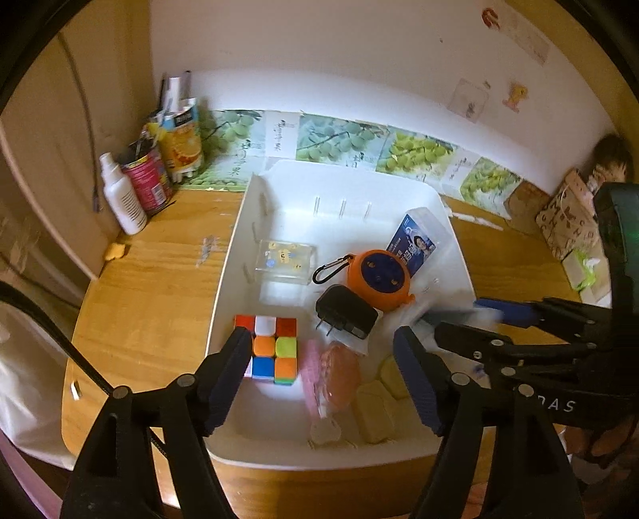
please estimate depth for the spot at (x=236, y=435)
Reply in plain English.
From the viewpoint of this photo, the spot at (x=236, y=435) is 18.2 cm away.
Now determine: the spot at (x=249, y=213) or the spot at (x=443, y=377), which is farther from the camera? Reply in plain English.
Of the two, the spot at (x=249, y=213) and the spot at (x=443, y=377), the farther is the spot at (x=249, y=213).
What distance is the spot at (x=257, y=60) from the camera at? Reply in plain English.
The spot at (x=257, y=60) sits 26.9 cm from the camera.
How far are the spot at (x=484, y=275) and the spot at (x=443, y=377) from each other? Reply in plain English.
The spot at (x=484, y=275) and the spot at (x=443, y=377) are 36.0 cm apart.
Quick one: depth of the spot at (x=484, y=275)? Reply in plain English.
The camera is separated from the spot at (x=484, y=275) by 35.0 cm.
How far away from the viewer does the spot at (x=362, y=93) sit? Reply in plain English.
From where the picture was taken, the spot at (x=362, y=93) is about 32.1 cm away.
